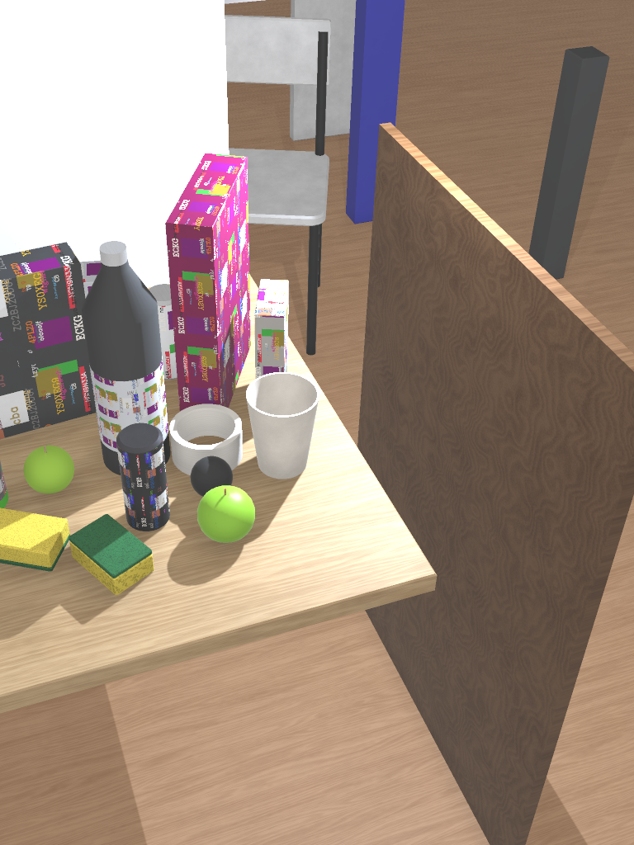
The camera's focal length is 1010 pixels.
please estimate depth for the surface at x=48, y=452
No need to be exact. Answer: ~1.3 m.
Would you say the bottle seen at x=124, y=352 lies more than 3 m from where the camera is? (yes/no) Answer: No.
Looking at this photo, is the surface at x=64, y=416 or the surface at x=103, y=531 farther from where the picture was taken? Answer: The surface at x=64, y=416.
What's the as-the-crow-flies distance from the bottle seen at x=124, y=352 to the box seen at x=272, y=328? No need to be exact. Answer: ~0.2 m.
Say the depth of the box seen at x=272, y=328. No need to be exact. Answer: ~1.3 m.
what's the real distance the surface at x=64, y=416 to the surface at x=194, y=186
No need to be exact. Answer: ~0.4 m.
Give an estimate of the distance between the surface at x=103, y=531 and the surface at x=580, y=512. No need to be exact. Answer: ~0.6 m.
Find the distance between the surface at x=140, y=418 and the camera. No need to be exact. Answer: ~1.2 m.
